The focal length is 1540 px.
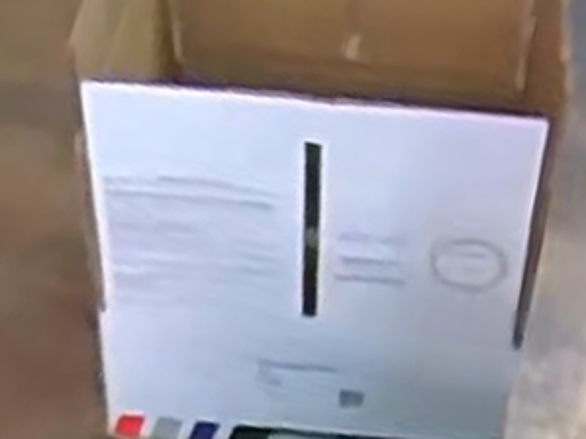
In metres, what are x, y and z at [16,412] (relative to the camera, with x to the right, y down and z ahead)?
(-0.124, 0.087, 0.718)

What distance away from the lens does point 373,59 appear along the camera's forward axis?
2.505 ft

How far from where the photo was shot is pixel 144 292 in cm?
62.5

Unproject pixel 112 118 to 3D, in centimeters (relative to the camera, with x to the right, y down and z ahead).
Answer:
(-6.4, -3.6, 56.2)

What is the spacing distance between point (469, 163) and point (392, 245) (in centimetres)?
5.3

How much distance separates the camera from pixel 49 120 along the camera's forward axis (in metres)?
0.857

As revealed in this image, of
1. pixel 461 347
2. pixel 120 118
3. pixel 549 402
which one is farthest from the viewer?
pixel 549 402

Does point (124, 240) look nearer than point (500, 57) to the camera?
Yes

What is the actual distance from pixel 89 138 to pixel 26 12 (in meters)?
0.377

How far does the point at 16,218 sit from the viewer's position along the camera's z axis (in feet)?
2.618

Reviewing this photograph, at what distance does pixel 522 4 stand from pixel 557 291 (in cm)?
14.3

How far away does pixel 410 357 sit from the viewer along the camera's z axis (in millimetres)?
631

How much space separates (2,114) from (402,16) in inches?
9.96

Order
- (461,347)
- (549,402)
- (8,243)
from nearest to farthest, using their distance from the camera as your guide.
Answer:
(461,347), (549,402), (8,243)

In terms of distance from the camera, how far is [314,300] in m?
0.616

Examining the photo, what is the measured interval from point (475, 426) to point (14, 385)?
0.713ft

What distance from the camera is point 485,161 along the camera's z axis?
553 mm

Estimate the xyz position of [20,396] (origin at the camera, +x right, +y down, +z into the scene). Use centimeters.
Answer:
(-12.3, 8.1, 72.4)

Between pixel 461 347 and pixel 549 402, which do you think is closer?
pixel 461 347

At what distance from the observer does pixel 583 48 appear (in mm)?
902

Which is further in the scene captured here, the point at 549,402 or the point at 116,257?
the point at 549,402

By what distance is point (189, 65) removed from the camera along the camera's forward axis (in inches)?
30.56
